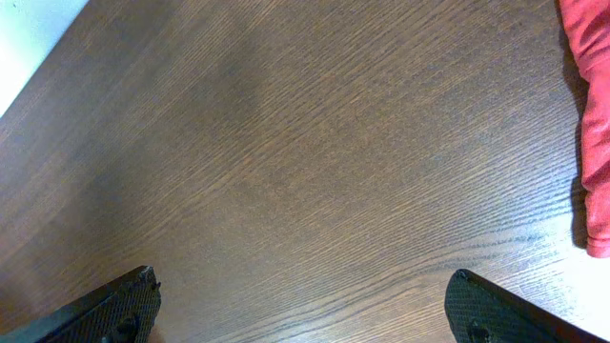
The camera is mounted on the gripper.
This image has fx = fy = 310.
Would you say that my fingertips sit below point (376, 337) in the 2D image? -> No.
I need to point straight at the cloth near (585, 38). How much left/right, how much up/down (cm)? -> Roughly 18.3cm right and 6.6cm up.
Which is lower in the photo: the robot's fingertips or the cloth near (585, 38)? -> The robot's fingertips are lower in the photo.
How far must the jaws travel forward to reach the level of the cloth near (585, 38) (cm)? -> I'd say 14.6cm.
